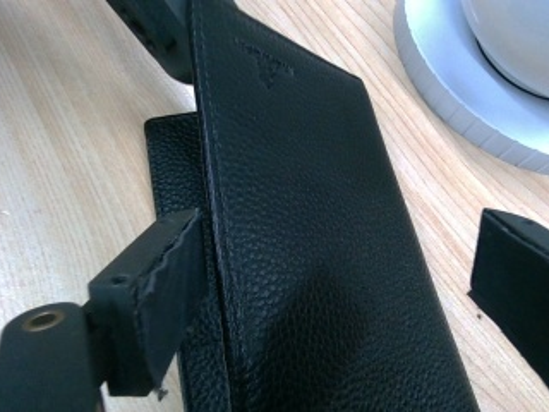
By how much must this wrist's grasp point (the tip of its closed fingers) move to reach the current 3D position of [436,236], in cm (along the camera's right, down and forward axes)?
(5.3, 0.7, 4.8)

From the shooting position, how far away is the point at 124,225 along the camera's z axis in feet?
0.504

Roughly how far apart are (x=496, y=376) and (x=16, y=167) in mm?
210

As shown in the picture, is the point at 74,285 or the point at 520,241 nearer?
the point at 520,241

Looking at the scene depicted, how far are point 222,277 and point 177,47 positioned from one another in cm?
9.2

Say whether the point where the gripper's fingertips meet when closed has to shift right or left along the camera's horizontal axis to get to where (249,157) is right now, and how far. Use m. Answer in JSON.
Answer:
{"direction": "left", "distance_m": 0.025}

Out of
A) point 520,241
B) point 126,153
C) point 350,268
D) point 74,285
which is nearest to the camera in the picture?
point 520,241

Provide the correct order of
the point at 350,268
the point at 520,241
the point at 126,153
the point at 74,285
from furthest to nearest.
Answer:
the point at 126,153, the point at 74,285, the point at 350,268, the point at 520,241

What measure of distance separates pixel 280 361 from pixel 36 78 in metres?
0.171

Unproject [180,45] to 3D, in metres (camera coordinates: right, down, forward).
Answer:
(-0.032, -0.056, 0.132)

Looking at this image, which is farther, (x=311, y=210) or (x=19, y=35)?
(x=19, y=35)

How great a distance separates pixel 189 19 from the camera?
107 millimetres

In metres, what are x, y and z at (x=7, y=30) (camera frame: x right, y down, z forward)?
(-0.124, -0.082, 0.185)

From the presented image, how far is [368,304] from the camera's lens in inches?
3.83

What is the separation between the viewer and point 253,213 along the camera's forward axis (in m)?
0.088

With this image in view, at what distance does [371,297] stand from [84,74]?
16.2 centimetres

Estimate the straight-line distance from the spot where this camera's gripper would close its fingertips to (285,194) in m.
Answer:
0.024

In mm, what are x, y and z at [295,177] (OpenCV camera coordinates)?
(6, -8, 100)

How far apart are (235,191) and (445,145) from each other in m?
0.132

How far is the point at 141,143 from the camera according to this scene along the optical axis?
6.58 inches

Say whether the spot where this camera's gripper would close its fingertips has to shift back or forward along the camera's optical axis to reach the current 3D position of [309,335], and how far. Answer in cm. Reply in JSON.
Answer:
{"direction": "back", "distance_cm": 2.7}

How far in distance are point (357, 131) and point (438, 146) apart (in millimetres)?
56

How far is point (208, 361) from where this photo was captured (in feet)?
0.360

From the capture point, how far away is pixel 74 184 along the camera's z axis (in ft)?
0.521

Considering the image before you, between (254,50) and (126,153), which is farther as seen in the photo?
(126,153)

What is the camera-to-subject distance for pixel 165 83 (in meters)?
0.180

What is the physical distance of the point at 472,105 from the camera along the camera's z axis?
0.560 ft
